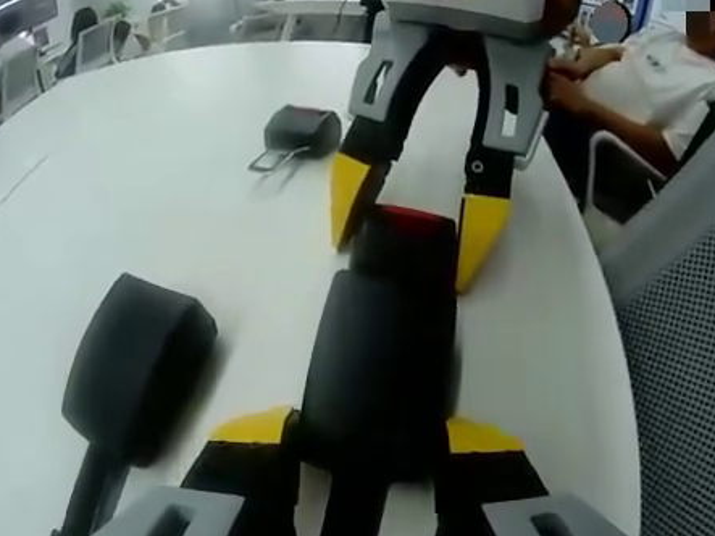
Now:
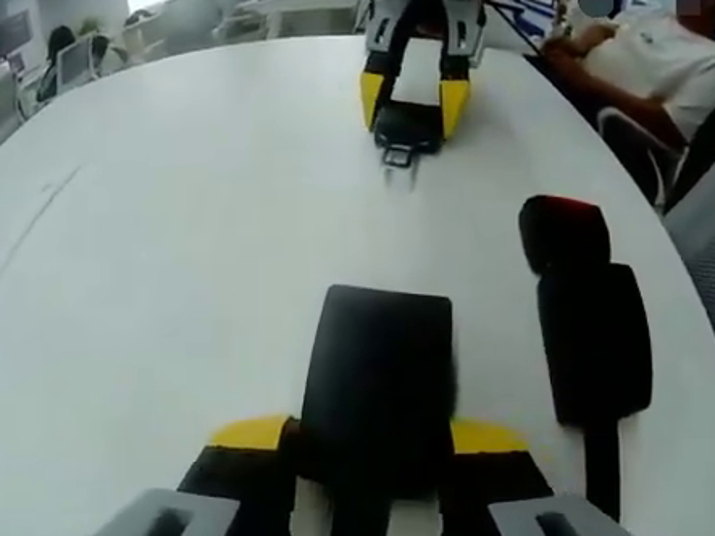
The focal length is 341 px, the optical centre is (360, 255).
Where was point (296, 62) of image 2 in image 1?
[258, 65]
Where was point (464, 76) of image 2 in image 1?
moved
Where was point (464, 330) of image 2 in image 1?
[249, 335]
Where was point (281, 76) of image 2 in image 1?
[236, 79]
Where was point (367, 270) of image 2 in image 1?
[194, 265]
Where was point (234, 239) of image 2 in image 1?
[117, 227]
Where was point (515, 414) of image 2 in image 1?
hidden
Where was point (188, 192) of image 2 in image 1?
[106, 183]
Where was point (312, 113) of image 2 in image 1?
[236, 116]
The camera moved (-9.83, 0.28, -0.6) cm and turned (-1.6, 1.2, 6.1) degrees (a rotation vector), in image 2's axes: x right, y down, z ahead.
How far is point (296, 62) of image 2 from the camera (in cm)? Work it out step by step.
Same point in image 1: (258, 65)
Lens distortion: too large to triangulate
Estimated depth ≈ 43.3 cm
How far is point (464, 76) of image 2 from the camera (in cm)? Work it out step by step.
Same point in image 1: it moved, so can't triangulate
Estimated depth ≈ 23.3 cm
